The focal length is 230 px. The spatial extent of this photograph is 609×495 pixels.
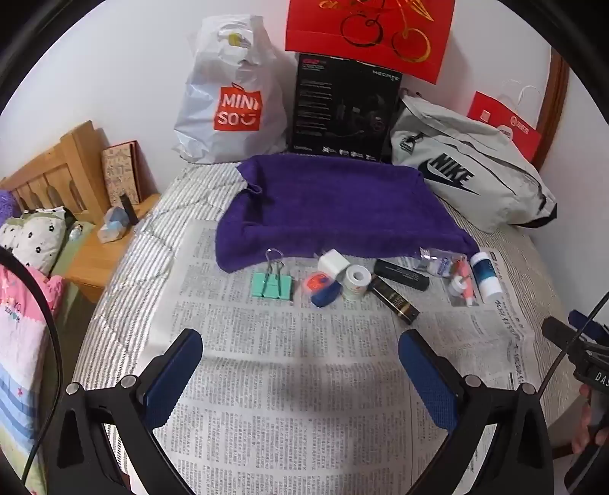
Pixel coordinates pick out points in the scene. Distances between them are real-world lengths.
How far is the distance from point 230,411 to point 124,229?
2.005ft

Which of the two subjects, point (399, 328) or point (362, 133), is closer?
point (399, 328)

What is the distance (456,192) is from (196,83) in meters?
0.554

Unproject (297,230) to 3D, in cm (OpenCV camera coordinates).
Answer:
(-0.4, -4.0, 27.4)

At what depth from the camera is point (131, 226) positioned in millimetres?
549

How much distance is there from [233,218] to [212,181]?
18.1cm

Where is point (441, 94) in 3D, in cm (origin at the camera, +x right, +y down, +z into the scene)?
(35.8, -43.1, 39.3)

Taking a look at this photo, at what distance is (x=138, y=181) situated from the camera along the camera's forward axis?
0.593 m

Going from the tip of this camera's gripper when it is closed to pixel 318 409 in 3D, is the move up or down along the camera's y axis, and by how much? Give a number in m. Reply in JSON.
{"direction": "down", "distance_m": 0.092}

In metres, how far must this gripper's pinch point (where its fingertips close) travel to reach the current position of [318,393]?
0.096

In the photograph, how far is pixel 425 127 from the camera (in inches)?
15.09

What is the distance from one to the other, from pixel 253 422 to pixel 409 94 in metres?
0.628

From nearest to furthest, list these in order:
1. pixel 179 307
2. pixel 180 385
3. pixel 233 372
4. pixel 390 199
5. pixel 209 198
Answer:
pixel 180 385, pixel 233 372, pixel 179 307, pixel 209 198, pixel 390 199

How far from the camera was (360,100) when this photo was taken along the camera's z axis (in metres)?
0.378

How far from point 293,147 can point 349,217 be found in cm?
24.7

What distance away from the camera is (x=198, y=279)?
0.260 m

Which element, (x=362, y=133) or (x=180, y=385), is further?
(x=362, y=133)

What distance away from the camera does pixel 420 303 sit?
0.867 ft

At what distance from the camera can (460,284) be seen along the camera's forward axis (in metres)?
0.261

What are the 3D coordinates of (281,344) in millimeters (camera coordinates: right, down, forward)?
(-19, 78, 218)

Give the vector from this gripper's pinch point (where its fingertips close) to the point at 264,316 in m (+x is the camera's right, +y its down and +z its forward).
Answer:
(-0.038, 0.020, 0.108)

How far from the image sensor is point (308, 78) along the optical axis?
349 millimetres

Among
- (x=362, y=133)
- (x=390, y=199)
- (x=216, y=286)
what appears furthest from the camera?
(x=362, y=133)

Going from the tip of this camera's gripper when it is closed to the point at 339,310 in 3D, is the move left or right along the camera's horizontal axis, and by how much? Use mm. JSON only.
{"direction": "right", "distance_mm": 43}

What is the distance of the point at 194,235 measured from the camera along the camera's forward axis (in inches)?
11.96

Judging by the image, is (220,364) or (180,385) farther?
(220,364)

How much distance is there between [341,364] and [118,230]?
2.136 feet
